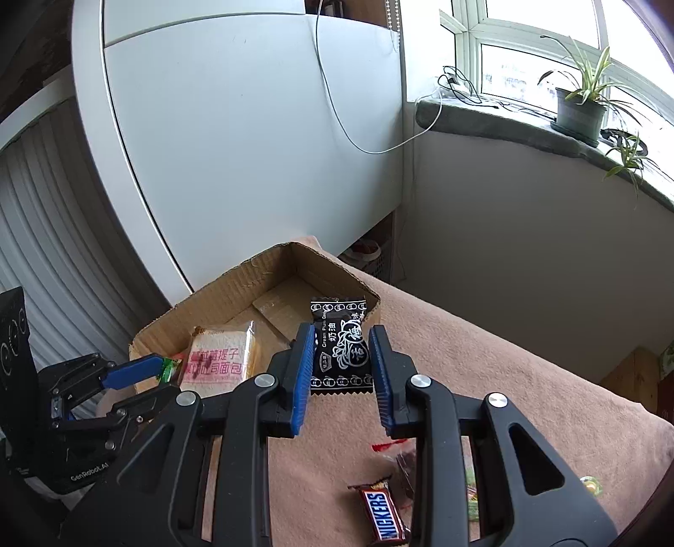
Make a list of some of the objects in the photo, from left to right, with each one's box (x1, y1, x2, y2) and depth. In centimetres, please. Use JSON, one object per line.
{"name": "white cabinet", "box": [104, 14, 402, 289], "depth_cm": 31.0}
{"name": "cardboard box", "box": [129, 242, 380, 370], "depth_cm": 35.3}
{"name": "green snack wrapper", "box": [156, 358, 178, 384], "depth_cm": 16.1}
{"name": "packaged bread", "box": [179, 321, 262, 398], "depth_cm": 22.9}
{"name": "red clear snack packet", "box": [372, 436, 480, 541], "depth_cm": 18.7}

